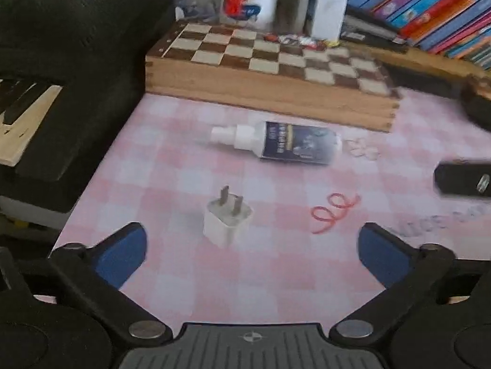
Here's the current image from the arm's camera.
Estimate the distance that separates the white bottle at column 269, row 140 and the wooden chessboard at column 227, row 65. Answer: 10.7cm
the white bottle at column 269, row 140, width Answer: 3.3cm
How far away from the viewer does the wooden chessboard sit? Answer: 36.6cm
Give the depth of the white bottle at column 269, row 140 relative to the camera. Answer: 30.5cm
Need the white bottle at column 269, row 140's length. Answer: 11.7cm
